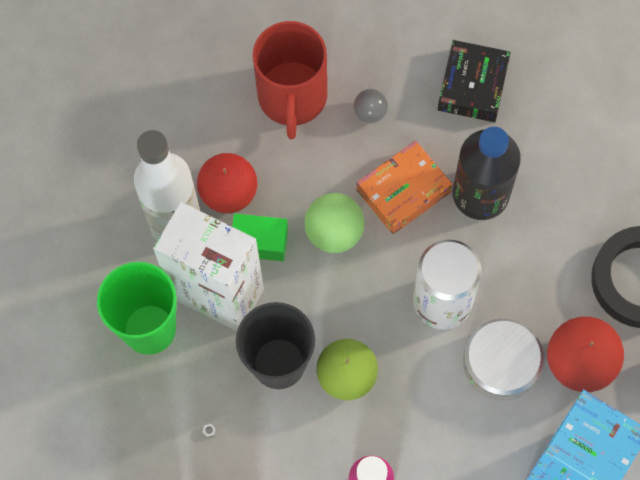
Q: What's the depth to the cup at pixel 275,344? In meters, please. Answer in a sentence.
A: In camera coordinates, the cup at pixel 275,344 has a depth of 1.66m.
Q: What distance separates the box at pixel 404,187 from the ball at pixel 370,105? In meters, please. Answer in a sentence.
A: The distance from the box at pixel 404,187 to the ball at pixel 370,105 is 0.10m.
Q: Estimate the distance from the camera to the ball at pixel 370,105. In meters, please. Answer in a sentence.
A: The ball at pixel 370,105 sits 1.72m from the camera.
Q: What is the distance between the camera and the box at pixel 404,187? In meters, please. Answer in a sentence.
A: The box at pixel 404,187 appears at a camera distance of 1.70m.
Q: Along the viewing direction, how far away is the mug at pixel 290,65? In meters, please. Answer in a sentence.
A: In camera coordinates, the mug at pixel 290,65 has a depth of 1.77m.
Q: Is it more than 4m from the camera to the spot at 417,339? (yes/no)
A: no
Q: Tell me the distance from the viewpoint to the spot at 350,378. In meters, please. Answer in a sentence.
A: The camera is separated from the spot at 350,378 by 1.60m.
